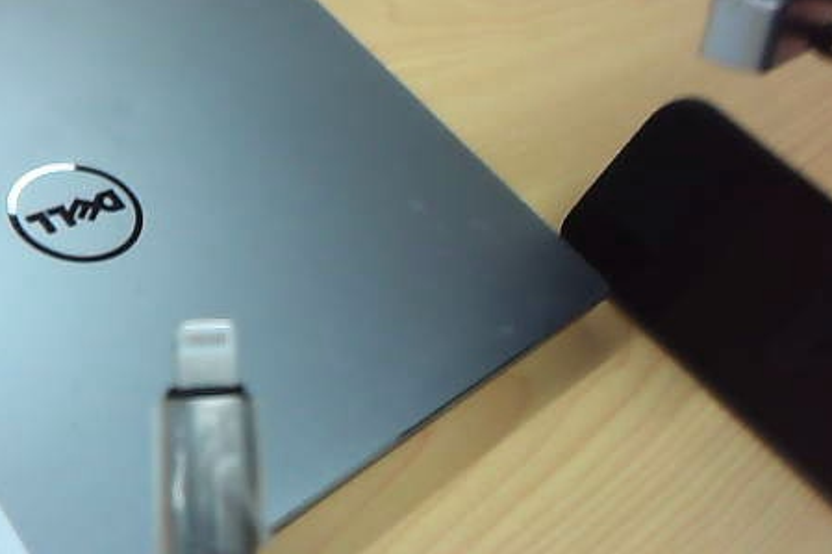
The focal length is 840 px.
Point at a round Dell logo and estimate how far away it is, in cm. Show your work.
Location: (76, 214)
Edges: (8, 212), (141, 212)
Size in pixels = 141 - 8 = 133 px
Actual size ≈ 4.0 cm
Depth = focal length × actual size / size in pixels = 840 × 4.0 / 133 = 25.3 cm
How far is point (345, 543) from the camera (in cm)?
24.2
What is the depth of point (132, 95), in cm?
30.1
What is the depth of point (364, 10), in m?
0.42
